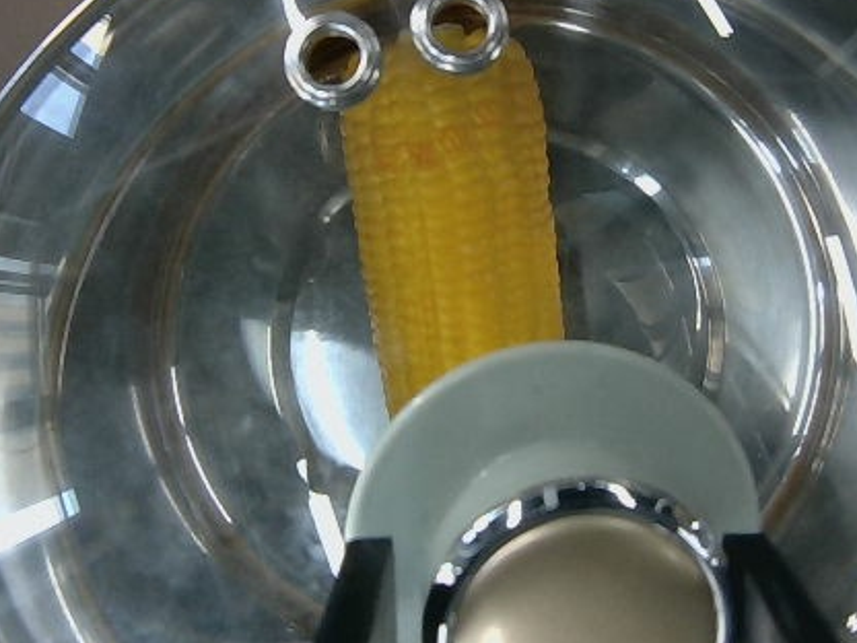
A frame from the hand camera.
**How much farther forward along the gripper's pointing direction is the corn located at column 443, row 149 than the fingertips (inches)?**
Estimated 2.9 in.

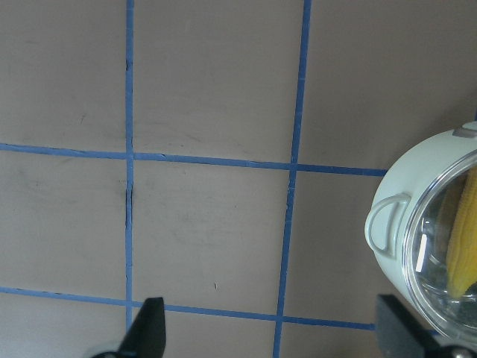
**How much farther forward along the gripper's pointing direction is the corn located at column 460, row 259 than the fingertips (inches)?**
Estimated 10.1 in.

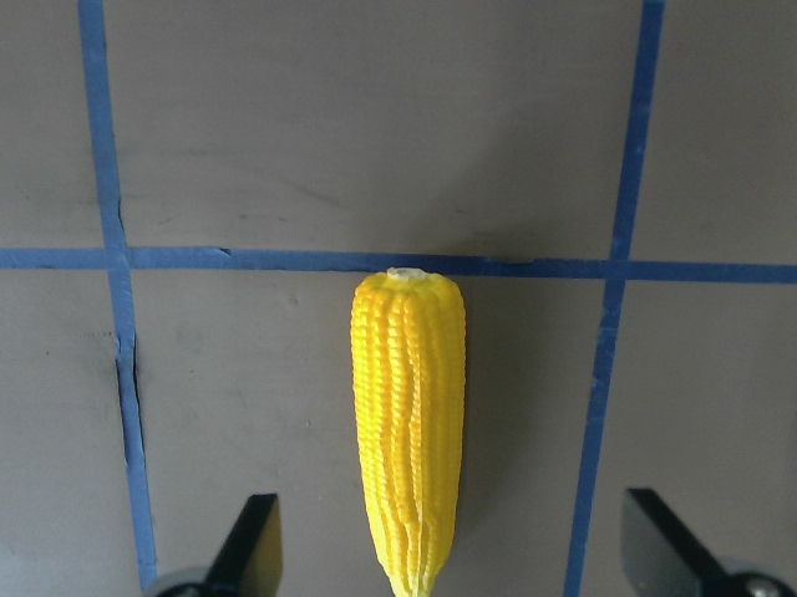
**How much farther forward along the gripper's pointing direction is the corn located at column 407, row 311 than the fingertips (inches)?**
Estimated 3.3 in.

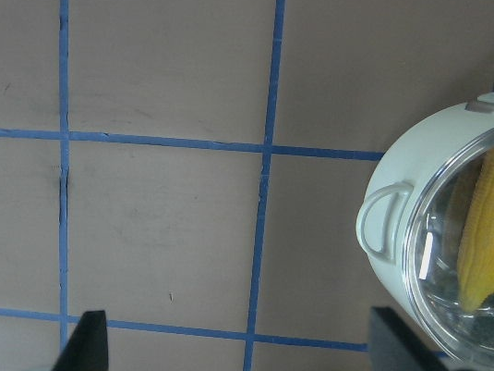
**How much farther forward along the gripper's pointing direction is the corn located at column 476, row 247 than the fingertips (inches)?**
Estimated 10.0 in.

